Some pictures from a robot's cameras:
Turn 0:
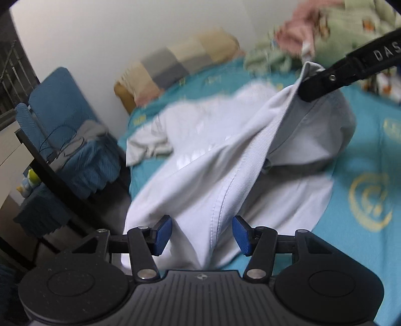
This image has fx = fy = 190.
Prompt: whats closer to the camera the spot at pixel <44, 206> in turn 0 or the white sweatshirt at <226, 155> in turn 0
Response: The closer one is the white sweatshirt at <226, 155> in turn 0.

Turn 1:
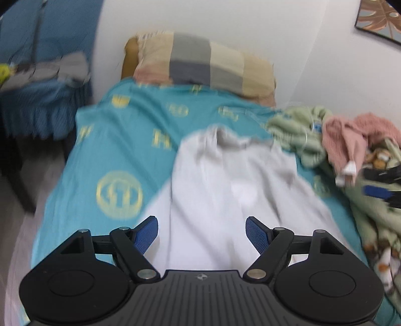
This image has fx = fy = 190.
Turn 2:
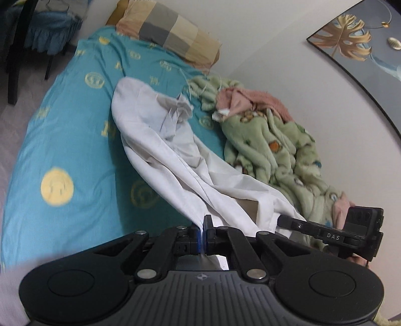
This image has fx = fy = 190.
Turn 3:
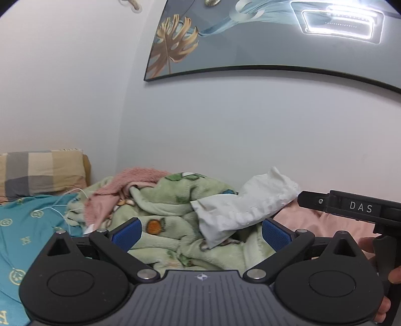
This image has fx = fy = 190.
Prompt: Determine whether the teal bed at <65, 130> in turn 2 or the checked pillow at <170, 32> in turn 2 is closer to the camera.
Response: That would be the teal bed.

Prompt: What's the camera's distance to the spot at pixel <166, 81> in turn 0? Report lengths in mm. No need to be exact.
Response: That's 840 millimetres.

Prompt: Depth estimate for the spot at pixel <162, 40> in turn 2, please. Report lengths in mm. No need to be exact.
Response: I'd say 863 millimetres.

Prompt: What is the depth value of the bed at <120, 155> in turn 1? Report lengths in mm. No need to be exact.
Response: 315 millimetres or so.

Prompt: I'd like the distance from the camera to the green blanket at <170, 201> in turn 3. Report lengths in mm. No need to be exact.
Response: Somewhere near 576 millimetres.

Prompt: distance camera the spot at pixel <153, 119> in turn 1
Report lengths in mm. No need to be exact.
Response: The camera is 427 millimetres from the spot at pixel <153, 119> in turn 1.

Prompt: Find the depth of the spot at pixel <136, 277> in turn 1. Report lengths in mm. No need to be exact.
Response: Depth: 58 millimetres.

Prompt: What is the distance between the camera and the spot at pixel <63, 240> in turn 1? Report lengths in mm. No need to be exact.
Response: Roughly 178 millimetres.

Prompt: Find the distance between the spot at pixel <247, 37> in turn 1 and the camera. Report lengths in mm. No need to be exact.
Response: The camera is 841 millimetres from the spot at pixel <247, 37> in turn 1.

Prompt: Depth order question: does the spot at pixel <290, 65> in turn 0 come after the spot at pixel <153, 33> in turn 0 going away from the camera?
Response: no

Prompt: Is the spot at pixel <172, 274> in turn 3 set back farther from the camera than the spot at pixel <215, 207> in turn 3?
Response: no

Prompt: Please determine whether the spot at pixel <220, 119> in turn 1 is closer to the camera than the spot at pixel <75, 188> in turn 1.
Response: no

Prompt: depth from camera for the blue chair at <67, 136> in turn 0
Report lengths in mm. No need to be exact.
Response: The camera is 986 millimetres from the blue chair at <67, 136> in turn 0.

